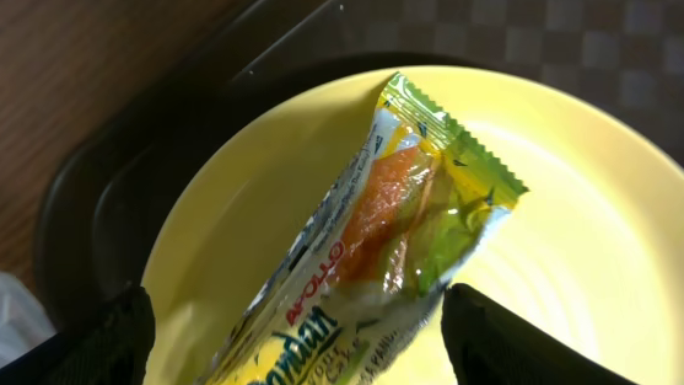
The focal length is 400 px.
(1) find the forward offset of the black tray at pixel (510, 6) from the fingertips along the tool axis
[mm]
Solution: That'd be 81 millimetres.
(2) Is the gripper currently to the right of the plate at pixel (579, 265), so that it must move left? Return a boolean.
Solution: False
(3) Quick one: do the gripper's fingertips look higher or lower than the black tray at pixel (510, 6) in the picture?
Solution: The gripper's fingertips are lower in the picture.
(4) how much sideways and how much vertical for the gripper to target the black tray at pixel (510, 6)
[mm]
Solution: About 77 millimetres to the right and 61 millimetres up.
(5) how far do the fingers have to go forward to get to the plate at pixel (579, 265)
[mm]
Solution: I'd say 29 millimetres.
